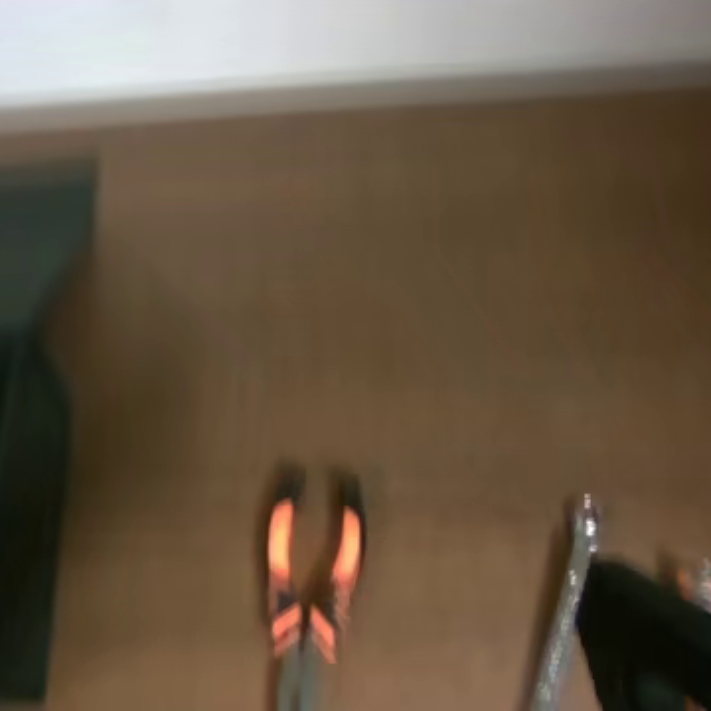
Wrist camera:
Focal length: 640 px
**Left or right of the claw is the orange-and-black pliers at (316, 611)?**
Right.

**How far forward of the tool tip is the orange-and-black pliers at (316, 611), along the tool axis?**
About 17.8 centimetres.

